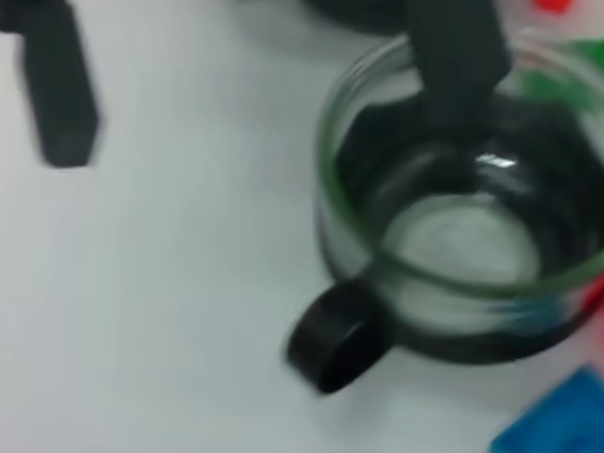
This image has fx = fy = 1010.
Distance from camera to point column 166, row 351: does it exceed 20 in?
No.
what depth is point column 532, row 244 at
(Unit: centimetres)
26.9 cm.
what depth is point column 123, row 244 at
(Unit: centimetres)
27.3 cm.
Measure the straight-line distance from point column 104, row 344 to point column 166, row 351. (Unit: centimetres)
1.6 cm.
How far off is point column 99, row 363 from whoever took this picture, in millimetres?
255 mm.
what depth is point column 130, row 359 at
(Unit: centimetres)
25.5 cm.
